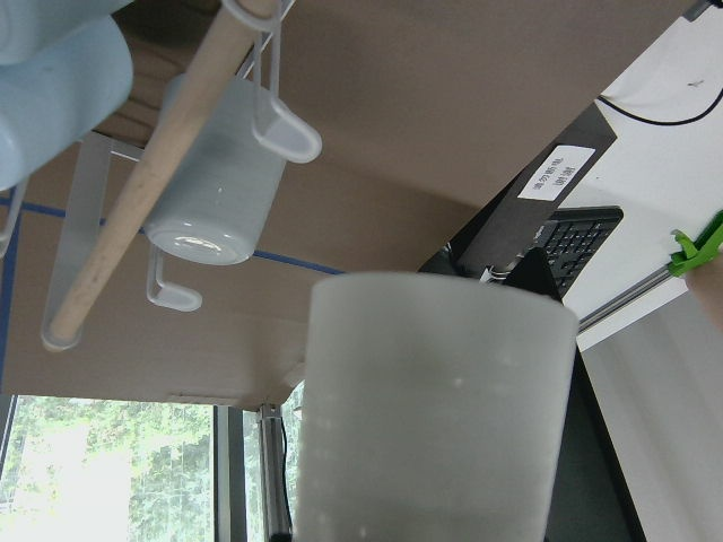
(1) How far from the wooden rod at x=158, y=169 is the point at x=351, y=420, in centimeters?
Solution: They're about 11.5 cm apart.
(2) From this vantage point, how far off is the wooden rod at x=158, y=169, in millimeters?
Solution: Roughly 183 mm from the viewpoint.
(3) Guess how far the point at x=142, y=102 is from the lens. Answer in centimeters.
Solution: Depth: 36.2 cm.
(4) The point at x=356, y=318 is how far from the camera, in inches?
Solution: It's roughly 5.1 in from the lens.
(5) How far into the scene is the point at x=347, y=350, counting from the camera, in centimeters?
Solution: About 13.1 cm.
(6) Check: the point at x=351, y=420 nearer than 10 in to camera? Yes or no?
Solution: yes
